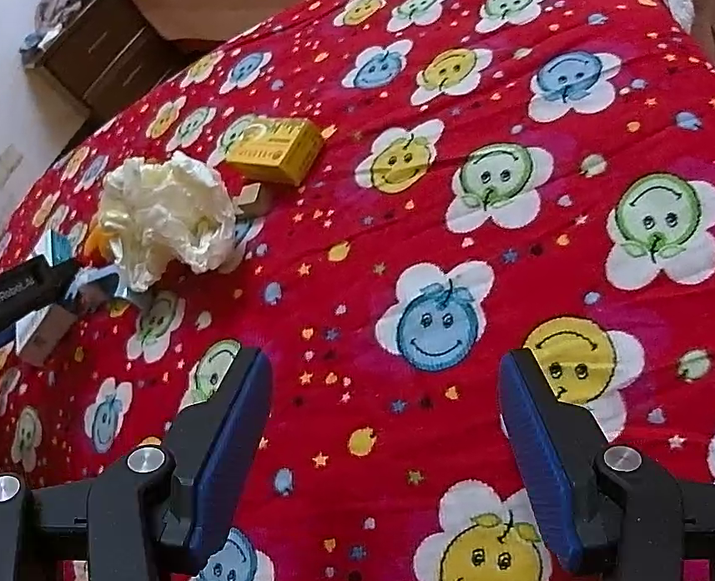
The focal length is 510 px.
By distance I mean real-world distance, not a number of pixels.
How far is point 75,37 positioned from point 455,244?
1821 millimetres

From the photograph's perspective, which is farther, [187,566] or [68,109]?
[68,109]

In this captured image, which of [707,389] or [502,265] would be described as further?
[502,265]

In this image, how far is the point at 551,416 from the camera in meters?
0.090

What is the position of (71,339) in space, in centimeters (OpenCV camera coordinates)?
(-16.2, 3.2, 26.1)

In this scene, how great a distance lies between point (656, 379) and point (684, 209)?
0.165ft

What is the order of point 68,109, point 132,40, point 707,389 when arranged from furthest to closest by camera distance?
point 68,109 > point 132,40 > point 707,389

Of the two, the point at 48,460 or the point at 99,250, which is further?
the point at 99,250

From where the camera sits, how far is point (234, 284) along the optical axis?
8.29 inches

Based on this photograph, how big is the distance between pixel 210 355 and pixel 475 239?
0.111 meters

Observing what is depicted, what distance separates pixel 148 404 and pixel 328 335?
8.9cm

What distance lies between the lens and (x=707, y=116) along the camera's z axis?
13.1cm

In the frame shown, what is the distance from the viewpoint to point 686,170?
12.8cm

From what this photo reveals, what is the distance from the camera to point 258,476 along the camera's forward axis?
0.161 metres

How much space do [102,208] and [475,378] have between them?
0.178m

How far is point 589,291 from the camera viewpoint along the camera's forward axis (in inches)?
5.24

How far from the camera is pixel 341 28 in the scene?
27.8 centimetres

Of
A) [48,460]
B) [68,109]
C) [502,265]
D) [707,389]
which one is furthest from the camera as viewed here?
[68,109]

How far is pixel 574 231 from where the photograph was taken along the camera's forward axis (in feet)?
0.471

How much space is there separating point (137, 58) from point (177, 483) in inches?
75.63

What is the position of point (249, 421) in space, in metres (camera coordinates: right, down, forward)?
(-0.022, 0.027, 0.102)

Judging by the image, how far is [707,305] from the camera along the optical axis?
4.38 inches

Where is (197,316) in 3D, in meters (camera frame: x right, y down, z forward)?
(-0.068, 0.012, 0.213)
